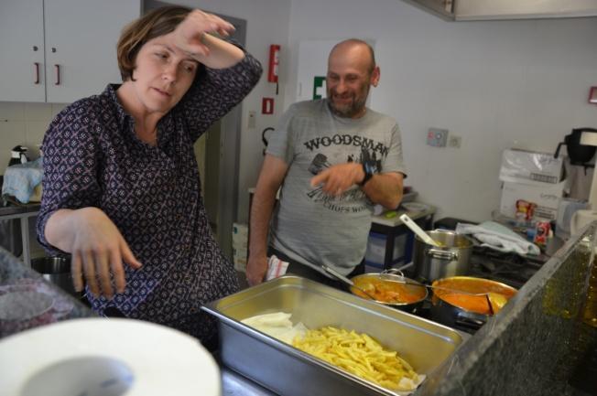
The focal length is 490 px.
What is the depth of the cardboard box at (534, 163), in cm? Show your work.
Edges: (500, 164), (563, 168)
Real span ≈ 38.6 cm
Span in the image = √((563 - 500)² + (168 - 164)²) = 63 px
Distance from the camera = focal length · real span / span in the image = 490 · 38.6 / 63 = 300.2 cm
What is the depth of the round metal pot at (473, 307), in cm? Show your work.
Edges: (429, 285), (512, 297)
Real span ≈ 22.4 cm
Span in the image = √((512 - 429)² + (297 - 285)²) = 84 px
Distance from the camera = focal length · real span / span in the image = 490 · 22.4 / 84 = 130.7 cm
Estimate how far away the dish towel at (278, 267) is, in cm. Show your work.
Edges: (273, 254), (273, 279)
Real span ≈ 9.1 cm
Span in the image = 279 - 254 = 25 px
Distance from the camera = focal length · real span / span in the image = 490 · 9.1 / 25 = 178.4 cm
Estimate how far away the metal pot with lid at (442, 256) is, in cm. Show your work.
Edges: (412, 256), (469, 256)
Real span ≈ 18.5 cm
Span in the image = 469 - 412 = 57 px
Distance from the camera = focal length · real span / span in the image = 490 · 18.5 / 57 = 159.0 cm
